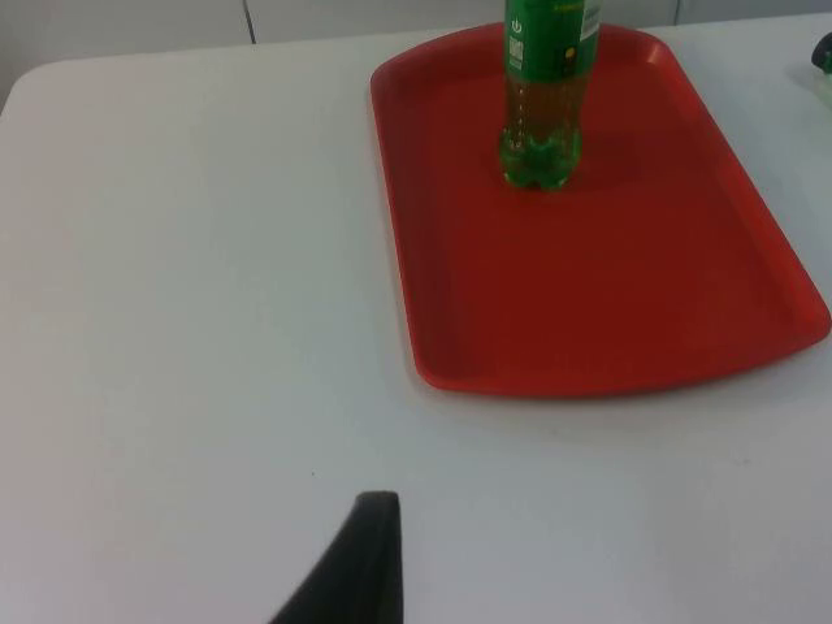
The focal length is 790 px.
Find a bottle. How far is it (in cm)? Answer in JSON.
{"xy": [550, 33], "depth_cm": 48.4}
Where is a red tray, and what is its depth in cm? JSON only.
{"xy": [651, 276], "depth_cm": 52.8}
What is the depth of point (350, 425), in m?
0.463
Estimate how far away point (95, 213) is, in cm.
58.8
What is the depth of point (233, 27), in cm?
71.5
